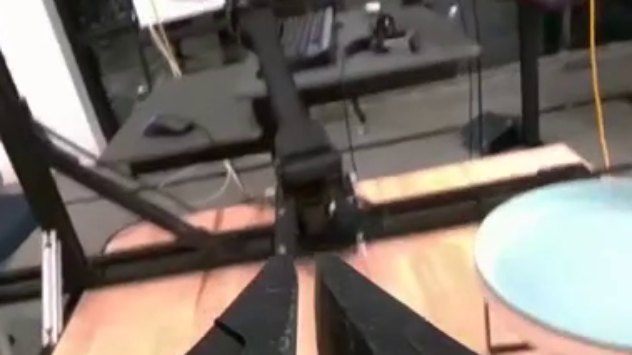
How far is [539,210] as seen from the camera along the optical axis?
1.472 feet

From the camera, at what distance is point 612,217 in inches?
17.33

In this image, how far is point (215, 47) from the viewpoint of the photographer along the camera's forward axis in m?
3.256

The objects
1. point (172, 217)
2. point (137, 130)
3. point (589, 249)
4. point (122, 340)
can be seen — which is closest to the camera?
point (589, 249)

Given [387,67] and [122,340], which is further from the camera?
[387,67]

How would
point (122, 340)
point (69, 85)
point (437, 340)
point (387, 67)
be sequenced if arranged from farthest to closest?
point (69, 85), point (387, 67), point (122, 340), point (437, 340)

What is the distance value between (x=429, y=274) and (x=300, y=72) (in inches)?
20.98

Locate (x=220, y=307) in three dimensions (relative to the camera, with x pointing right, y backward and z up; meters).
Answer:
(-0.123, -0.686, -0.167)

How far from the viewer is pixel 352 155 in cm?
303.4

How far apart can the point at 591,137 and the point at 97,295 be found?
266.9 cm

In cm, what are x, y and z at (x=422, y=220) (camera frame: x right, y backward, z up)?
(14.5, -77.2, -6.0)

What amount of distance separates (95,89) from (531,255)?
357.4cm

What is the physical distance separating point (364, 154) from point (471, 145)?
0.550 meters

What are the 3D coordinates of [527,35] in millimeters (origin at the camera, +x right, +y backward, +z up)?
(967, -2626, 655)

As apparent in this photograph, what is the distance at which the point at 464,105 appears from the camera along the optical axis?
3.376 m

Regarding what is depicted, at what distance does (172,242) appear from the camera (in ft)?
2.702

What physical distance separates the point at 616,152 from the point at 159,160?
2301 millimetres

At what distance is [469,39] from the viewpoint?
1.083 m

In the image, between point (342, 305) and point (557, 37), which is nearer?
point (342, 305)

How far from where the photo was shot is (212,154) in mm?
1076

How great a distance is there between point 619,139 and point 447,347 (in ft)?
9.954

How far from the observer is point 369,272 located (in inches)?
27.62
